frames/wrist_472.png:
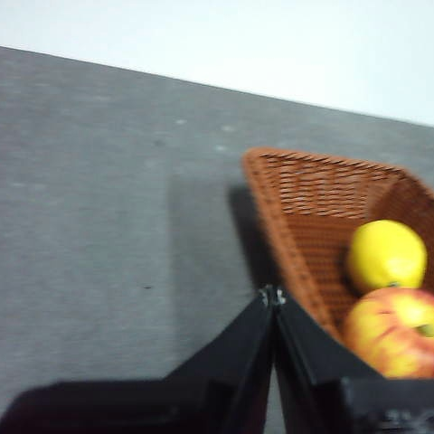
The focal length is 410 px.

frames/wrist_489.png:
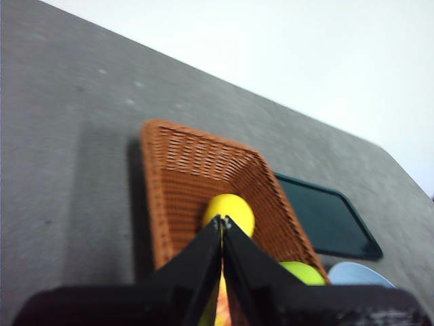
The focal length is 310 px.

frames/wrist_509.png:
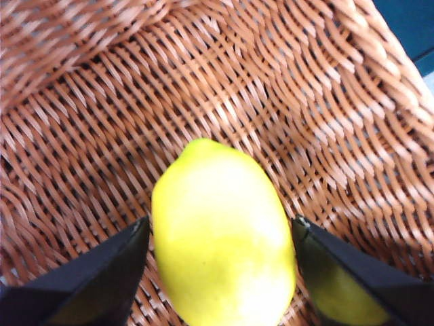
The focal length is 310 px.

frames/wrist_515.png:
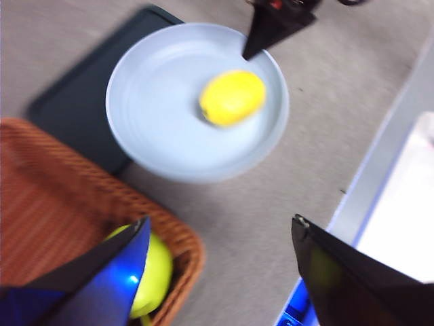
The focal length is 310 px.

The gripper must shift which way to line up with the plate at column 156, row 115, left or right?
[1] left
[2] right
[1] left
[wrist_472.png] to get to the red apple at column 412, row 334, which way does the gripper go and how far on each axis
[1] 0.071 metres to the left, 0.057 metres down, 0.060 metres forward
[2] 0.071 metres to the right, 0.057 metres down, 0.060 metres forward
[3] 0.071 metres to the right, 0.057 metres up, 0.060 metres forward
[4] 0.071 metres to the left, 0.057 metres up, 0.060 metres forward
[2] 0.071 metres to the right, 0.057 metres down, 0.060 metres forward
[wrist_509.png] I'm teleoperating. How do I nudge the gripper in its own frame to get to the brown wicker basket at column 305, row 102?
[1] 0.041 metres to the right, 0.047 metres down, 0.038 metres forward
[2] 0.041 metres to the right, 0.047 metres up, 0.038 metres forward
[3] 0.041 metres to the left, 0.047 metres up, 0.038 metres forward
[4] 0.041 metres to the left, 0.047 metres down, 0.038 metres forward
[2] 0.041 metres to the right, 0.047 metres up, 0.038 metres forward
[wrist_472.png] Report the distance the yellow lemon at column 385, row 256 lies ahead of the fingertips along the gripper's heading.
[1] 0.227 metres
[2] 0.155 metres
[2] 0.155 metres
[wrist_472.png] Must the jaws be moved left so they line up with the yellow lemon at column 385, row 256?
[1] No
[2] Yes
[1] No
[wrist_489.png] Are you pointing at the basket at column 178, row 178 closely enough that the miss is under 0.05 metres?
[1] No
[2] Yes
[1] No
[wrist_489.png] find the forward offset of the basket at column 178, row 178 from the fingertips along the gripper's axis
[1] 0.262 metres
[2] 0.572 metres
[1] 0.262 metres
